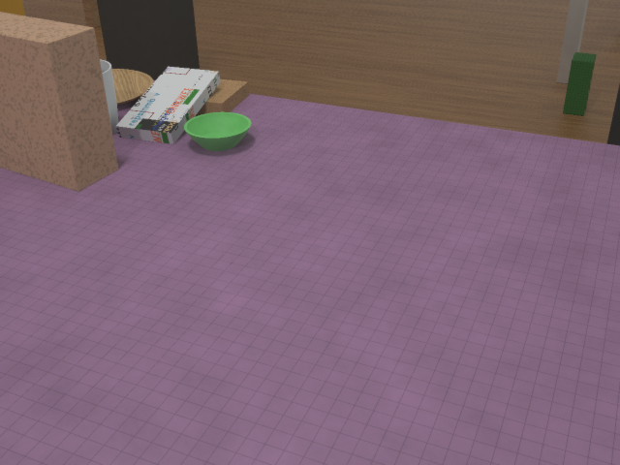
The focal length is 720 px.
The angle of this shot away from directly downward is 59°.
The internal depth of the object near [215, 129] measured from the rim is 0.02 m.
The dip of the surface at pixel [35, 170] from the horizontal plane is 90°.
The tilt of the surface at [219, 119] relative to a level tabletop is 57°.
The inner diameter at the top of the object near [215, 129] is 0.08 m.
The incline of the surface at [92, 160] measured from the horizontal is 90°.
